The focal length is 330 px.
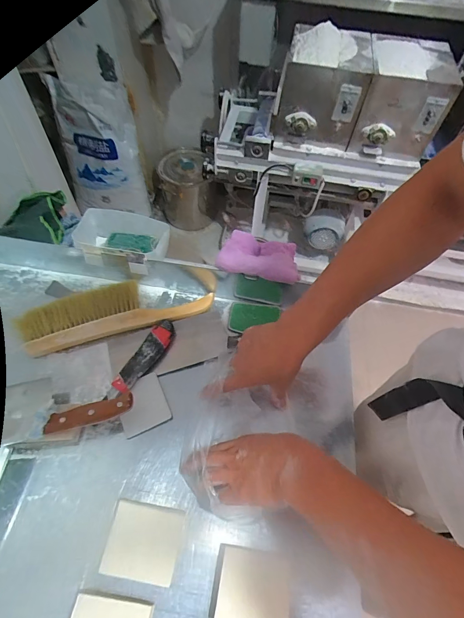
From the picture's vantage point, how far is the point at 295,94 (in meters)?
1.04

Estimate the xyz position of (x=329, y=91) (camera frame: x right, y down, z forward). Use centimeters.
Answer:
(30.2, -67.8, 102.0)

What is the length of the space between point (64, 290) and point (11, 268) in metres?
0.13

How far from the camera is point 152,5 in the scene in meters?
1.09

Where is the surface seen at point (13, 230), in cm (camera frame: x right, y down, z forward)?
(-45.8, -16.5, 68.7)

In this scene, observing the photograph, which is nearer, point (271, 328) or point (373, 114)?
point (271, 328)

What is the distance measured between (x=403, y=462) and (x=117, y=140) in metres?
1.55

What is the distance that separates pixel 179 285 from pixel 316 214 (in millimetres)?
1147

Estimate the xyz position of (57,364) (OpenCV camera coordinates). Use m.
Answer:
(-0.299, 0.095, 0.564)

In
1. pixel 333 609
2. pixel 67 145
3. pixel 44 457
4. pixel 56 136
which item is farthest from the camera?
pixel 56 136

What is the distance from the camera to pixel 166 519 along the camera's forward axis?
0.45 metres

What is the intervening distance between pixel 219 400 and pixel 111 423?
0.17 meters

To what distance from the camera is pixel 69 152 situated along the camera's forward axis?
156.3cm

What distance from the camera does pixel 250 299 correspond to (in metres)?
0.66

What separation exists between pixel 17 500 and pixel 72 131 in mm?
1508

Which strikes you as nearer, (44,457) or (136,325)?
(44,457)

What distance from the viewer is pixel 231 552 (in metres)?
0.42

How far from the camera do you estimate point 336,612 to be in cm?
41.7

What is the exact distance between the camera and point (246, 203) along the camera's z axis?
201.4 centimetres

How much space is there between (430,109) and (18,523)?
1416 millimetres

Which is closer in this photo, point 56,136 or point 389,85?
point 389,85

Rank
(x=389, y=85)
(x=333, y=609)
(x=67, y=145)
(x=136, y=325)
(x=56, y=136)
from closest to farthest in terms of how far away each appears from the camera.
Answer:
(x=333, y=609) → (x=136, y=325) → (x=389, y=85) → (x=67, y=145) → (x=56, y=136)

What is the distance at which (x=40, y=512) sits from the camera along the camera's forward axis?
45.1 cm
